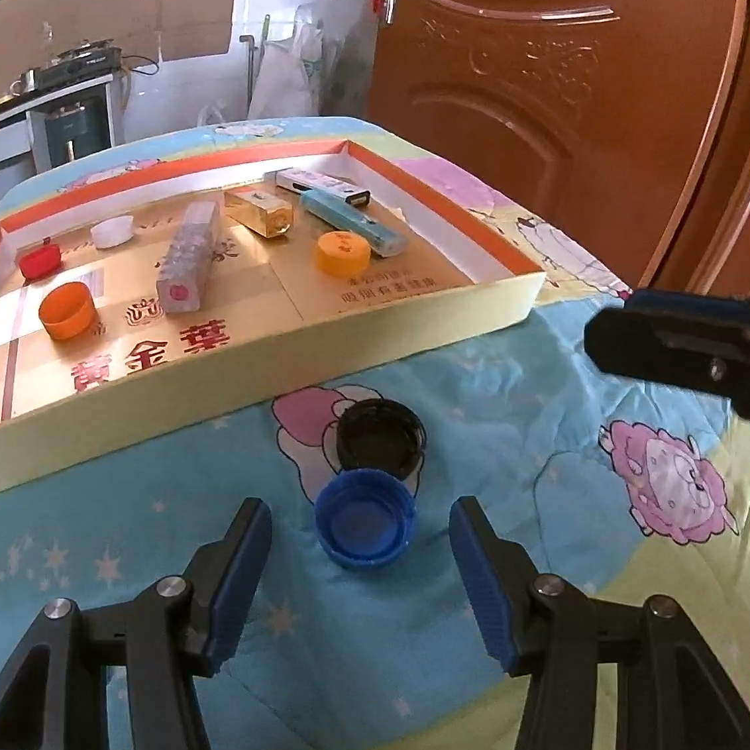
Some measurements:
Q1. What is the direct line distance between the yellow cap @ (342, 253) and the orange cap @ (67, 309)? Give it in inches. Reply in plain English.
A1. Straight-line distance, the yellow cap @ (342, 253) to the orange cap @ (67, 309): 5.7 in.

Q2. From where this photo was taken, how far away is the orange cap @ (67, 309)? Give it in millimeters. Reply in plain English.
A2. The range from the camera to the orange cap @ (67, 309) is 159 mm.

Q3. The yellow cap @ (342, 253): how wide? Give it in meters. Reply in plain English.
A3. The estimated width of the yellow cap @ (342, 253) is 0.029 m.

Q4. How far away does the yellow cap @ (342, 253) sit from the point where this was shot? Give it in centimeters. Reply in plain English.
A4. The distance between the lens and the yellow cap @ (342, 253) is 20.0 cm.

